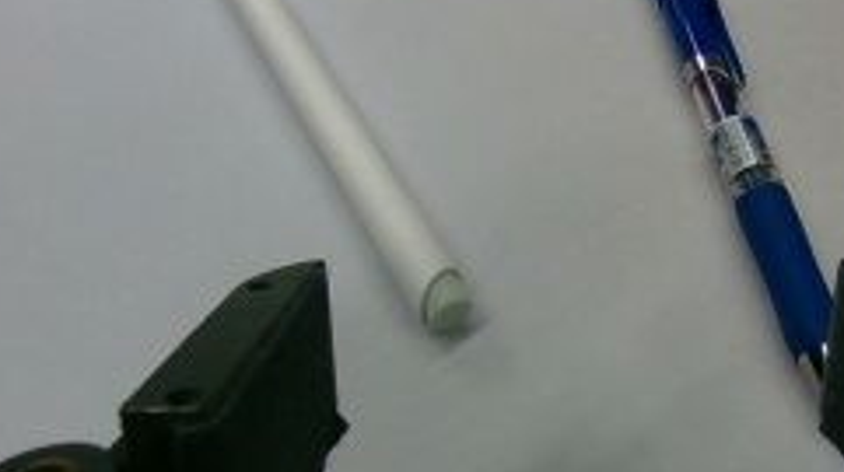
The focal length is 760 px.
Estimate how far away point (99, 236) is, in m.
0.183
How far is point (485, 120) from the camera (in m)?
0.196
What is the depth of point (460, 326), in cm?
16.2
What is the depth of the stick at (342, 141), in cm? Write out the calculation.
Actual size ≈ 1.4 cm
Opposite edges: (321, 155), (369, 126)
Size in the image = √((369 − 321)² + (155 − 126)²) = 56 px
Distance from the camera = focal length × actual size / size in the image = 760 × 1.4 / 56 = 19.0 cm
